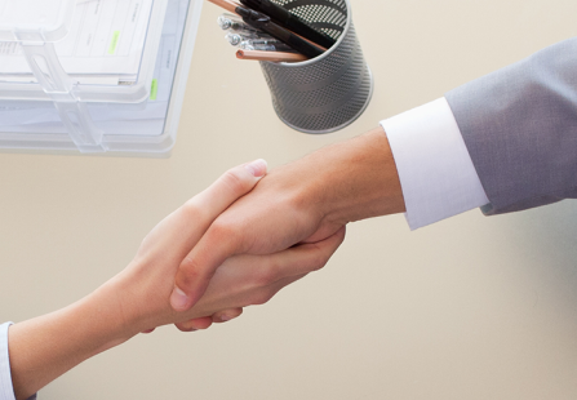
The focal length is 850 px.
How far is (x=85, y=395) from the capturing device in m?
0.86

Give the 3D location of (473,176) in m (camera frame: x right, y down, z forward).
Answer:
(0.17, -0.02, 0.80)

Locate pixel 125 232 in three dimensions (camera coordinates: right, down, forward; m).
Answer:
(-0.18, 0.04, 0.93)

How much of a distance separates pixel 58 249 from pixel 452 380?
439 mm

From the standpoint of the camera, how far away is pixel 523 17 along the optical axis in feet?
3.15

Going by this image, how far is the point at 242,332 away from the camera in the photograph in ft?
2.85

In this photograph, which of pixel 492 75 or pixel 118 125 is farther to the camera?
pixel 118 125

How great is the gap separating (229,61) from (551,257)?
41cm

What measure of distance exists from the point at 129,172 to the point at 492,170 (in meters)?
0.40

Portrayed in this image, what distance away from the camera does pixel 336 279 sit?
88 centimetres

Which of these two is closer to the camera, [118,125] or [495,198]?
[495,198]

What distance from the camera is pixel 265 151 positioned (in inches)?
37.0

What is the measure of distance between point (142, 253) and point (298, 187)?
172 millimetres

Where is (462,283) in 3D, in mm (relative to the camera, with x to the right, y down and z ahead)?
(170, 82, 854)

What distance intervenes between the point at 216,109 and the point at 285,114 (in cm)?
9

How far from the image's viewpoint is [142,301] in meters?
0.83

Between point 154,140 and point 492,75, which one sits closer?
point 492,75

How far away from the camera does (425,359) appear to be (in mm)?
826

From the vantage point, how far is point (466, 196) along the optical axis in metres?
0.82

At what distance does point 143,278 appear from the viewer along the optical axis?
842mm

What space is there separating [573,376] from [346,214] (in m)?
0.26
